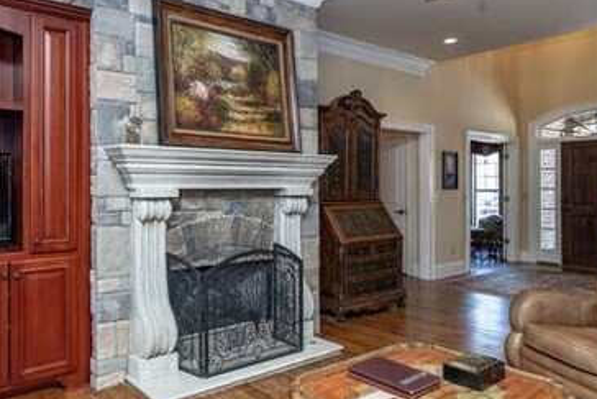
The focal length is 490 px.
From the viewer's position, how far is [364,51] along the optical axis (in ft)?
19.3

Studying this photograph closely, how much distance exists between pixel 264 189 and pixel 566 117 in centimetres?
628

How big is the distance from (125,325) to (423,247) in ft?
15.5

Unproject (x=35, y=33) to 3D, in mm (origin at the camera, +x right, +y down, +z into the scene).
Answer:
(-1605, -1011, 2769)

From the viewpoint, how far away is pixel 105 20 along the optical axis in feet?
9.69

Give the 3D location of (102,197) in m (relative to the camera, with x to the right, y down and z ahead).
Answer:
(-1.25, -0.01, 2.99)

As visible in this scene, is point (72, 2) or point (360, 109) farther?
point (360, 109)

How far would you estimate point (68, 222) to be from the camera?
2941 millimetres

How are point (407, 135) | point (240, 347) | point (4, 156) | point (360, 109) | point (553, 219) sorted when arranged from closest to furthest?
point (4, 156) → point (240, 347) → point (360, 109) → point (407, 135) → point (553, 219)

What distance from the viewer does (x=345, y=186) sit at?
17.5 feet

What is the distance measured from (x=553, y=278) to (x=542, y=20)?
3777mm

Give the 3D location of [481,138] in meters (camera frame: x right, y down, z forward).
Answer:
(2.71, -0.94, 8.04)

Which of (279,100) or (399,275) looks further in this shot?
(399,275)

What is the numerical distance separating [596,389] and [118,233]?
8.93ft

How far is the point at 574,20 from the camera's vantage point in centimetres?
515

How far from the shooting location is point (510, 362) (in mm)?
3178

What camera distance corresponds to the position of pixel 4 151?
9.90ft

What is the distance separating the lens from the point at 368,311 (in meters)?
5.21

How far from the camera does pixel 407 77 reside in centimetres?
654

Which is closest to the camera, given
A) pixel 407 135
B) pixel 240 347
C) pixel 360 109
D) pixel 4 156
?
pixel 4 156

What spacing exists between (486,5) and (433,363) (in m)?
3.52

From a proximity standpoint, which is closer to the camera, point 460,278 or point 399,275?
point 399,275

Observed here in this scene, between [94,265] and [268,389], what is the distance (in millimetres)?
1347
